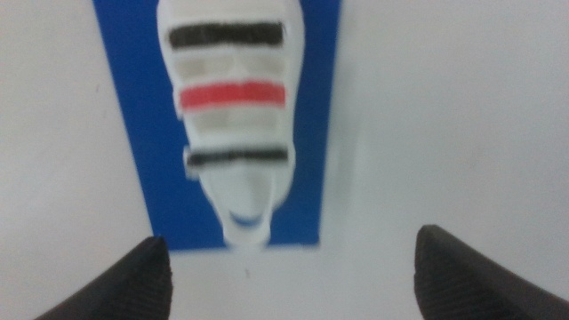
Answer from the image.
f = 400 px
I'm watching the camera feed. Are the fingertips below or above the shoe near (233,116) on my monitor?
below

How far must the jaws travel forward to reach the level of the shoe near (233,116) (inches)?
2.4 inches

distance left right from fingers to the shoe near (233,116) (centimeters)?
left by 2.6 centimeters

